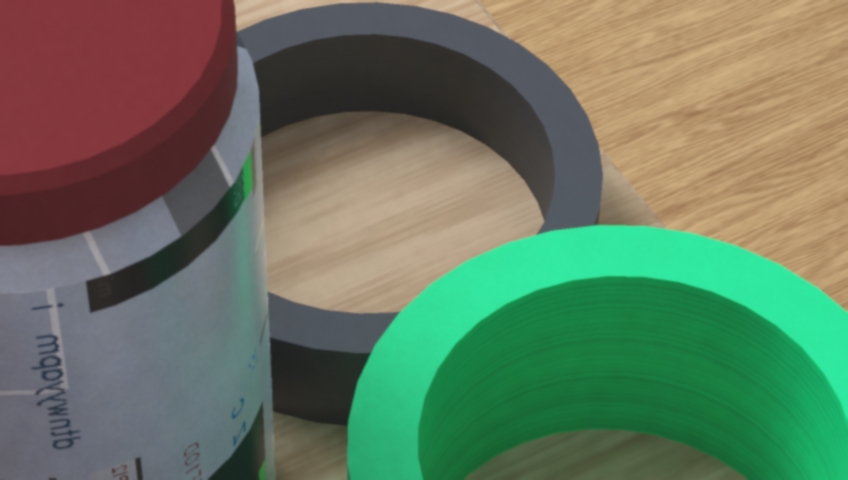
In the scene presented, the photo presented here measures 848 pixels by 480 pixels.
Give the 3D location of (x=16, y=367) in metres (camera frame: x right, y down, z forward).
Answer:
(-0.061, 0.019, 0.372)

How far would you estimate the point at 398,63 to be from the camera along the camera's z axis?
535 mm

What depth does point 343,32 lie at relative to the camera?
0.53 m

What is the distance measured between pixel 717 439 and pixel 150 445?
13.4cm

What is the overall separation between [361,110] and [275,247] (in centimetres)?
4.3

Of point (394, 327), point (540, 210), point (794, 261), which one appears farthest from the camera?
point (794, 261)

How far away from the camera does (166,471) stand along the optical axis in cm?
40.5

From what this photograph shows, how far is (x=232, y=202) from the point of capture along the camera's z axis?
1.234ft

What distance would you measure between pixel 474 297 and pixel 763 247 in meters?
1.29

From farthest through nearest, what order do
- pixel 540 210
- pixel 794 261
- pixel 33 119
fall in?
pixel 794 261, pixel 540 210, pixel 33 119

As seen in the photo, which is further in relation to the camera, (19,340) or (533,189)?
(533,189)

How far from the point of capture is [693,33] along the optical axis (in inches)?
72.98

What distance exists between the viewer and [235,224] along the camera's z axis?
38.1 centimetres

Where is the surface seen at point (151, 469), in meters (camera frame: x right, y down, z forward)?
(-0.044, 0.037, 0.402)

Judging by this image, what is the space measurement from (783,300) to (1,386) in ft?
0.50

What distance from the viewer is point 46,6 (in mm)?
368

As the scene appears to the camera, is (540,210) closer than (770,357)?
No

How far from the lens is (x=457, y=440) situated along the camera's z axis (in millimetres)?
471

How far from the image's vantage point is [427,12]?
53.4 cm

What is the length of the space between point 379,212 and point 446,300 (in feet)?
0.26

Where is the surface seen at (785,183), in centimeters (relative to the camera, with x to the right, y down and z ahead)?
(25.6, -4.0, 175.9)

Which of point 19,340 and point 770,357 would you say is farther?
point 770,357

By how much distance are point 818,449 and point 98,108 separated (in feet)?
0.54
